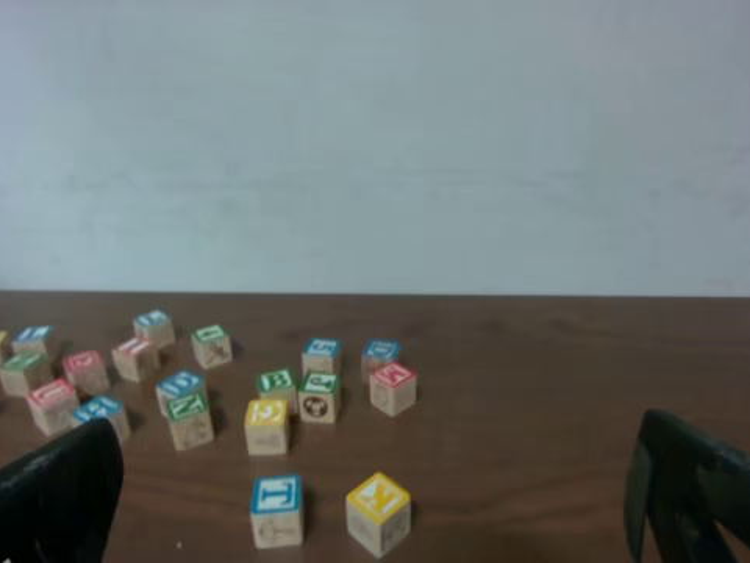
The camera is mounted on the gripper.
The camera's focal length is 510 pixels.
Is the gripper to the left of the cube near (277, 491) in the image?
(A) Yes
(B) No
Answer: (B)
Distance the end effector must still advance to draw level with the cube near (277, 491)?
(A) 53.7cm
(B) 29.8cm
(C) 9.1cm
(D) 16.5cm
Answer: (D)
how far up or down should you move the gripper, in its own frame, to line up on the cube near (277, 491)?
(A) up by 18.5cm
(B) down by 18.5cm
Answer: (B)
